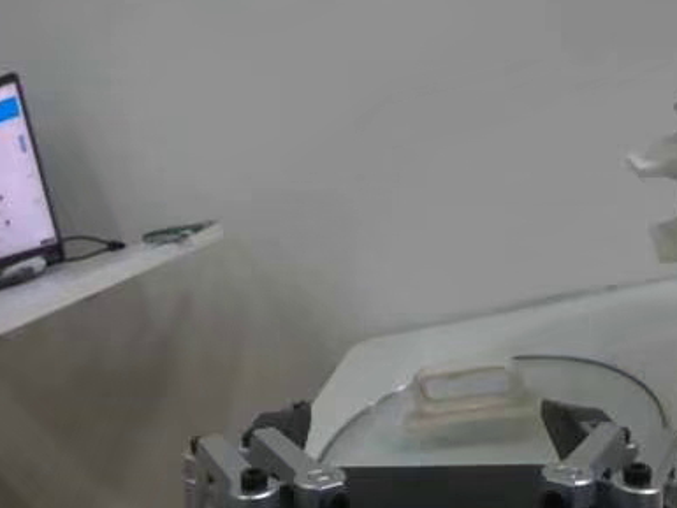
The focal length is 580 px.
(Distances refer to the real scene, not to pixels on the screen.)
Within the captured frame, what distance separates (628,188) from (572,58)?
0.541 ft

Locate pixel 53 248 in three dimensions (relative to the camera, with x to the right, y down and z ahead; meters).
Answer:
(-0.375, -0.006, 0.807)

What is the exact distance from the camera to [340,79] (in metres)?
0.728

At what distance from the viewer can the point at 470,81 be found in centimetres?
68.1

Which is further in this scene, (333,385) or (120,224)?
(120,224)

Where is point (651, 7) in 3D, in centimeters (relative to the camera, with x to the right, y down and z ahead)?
(34.1, -26.8, 60.3)

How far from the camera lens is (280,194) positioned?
2.590ft

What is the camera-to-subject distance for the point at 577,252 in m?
0.691

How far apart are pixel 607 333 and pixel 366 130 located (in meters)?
0.375

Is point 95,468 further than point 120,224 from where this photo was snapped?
Yes

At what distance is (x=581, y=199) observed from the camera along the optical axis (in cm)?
67.5

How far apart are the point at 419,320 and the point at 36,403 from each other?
68.0cm

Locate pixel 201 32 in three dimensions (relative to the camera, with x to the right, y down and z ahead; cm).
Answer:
(-17.2, -28.2, 76.7)

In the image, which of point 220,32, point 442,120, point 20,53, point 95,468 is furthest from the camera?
point 95,468

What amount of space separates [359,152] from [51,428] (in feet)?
2.360

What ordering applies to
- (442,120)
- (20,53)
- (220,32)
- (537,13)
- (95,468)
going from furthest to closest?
(95,468), (20,53), (220,32), (442,120), (537,13)

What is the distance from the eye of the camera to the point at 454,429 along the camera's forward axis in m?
0.483

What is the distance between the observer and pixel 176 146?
0.817 metres

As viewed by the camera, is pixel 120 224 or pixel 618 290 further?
pixel 120 224

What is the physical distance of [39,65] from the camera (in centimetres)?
85.0

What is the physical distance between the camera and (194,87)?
78.8 centimetres

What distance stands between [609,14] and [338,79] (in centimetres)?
32.1

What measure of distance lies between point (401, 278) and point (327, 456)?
31.0 centimetres
